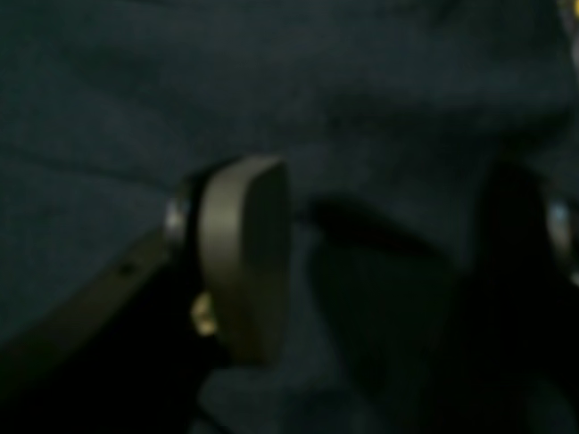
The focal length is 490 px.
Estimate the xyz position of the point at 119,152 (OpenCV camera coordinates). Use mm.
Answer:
(-51, -20, 165)

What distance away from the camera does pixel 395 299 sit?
4.81 inches

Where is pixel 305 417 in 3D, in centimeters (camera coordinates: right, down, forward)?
(0.5, 5.4, 13.1)

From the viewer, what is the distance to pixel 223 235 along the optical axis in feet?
0.278

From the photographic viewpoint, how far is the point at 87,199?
0.169 meters

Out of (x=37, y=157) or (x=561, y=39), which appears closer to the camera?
(x=561, y=39)

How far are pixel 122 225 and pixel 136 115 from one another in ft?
0.111

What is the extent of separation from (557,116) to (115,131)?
0.129m

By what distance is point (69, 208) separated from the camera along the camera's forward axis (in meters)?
0.172

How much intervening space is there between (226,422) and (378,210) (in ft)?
0.234

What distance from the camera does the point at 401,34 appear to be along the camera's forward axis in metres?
0.125

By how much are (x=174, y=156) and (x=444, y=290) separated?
0.296ft

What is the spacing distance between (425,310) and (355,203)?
0.034m

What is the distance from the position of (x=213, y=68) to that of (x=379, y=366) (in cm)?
9.7

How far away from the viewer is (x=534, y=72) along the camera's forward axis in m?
0.108

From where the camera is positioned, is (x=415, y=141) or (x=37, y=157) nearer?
(x=415, y=141)

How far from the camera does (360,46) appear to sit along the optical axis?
0.130m

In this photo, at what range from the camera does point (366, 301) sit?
12.6cm

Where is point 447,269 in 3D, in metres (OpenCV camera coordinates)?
(0.039, 0.013, 0.115)

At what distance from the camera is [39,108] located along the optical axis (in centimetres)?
17.9
